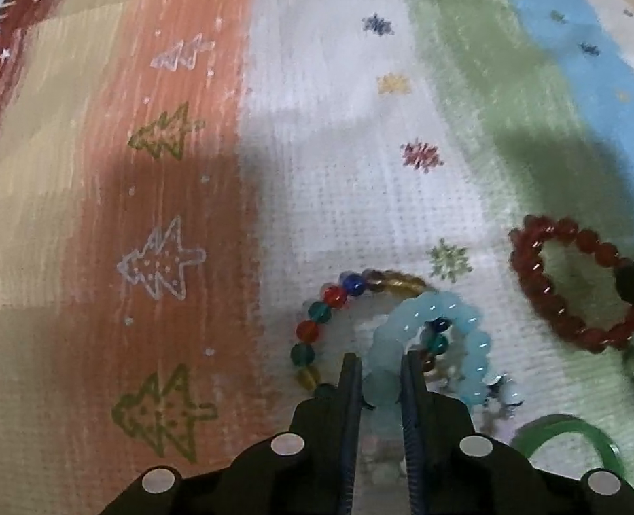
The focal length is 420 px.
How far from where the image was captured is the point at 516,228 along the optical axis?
0.642 feet

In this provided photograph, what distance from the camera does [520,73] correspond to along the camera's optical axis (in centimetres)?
24.8

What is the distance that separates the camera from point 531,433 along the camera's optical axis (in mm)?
153

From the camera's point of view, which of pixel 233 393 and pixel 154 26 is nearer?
pixel 233 393

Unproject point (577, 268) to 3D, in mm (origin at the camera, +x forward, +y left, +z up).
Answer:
(189, -136, -5)

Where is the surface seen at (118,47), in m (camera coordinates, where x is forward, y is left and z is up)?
(0.234, 0.139, 0.140)

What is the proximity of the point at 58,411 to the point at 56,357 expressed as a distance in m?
0.023

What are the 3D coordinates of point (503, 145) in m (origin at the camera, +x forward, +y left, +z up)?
(0.219, -0.106, 0.066)

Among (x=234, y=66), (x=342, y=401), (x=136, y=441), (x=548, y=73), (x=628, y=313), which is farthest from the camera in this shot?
(x=548, y=73)

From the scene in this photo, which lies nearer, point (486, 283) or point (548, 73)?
point (486, 283)

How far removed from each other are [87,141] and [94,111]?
0.076 ft

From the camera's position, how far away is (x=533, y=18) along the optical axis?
28.4cm

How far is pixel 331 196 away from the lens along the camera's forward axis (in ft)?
0.640

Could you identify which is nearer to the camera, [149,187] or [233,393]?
[233,393]

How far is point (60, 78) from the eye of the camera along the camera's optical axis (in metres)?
0.223

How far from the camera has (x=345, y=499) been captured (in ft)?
0.228

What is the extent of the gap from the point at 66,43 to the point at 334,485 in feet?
1.058

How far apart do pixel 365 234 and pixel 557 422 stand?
12.5 cm

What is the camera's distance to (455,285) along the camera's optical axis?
181mm

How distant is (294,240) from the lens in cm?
18.5

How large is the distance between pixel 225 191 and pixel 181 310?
5.9cm

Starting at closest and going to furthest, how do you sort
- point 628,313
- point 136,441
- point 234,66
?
point 136,441 → point 628,313 → point 234,66

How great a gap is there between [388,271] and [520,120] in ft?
0.462
